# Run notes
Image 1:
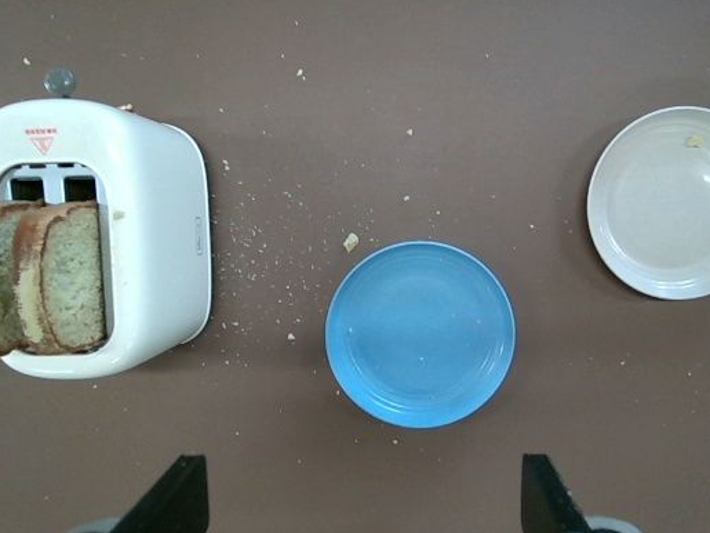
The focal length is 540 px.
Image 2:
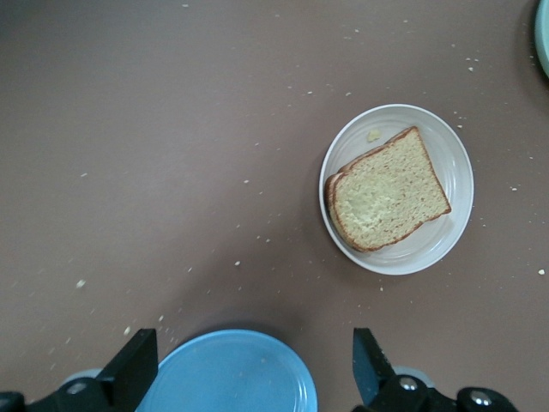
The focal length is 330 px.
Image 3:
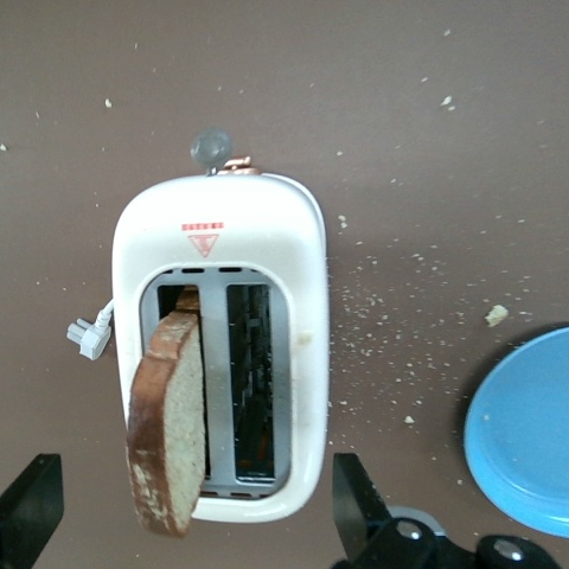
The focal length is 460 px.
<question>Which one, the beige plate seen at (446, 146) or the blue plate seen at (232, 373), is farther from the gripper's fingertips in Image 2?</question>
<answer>beige plate</answer>
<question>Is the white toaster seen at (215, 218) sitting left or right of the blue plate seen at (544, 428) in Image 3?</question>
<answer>left</answer>
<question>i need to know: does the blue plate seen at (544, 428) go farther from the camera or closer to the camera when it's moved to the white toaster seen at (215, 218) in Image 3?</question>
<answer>closer</answer>
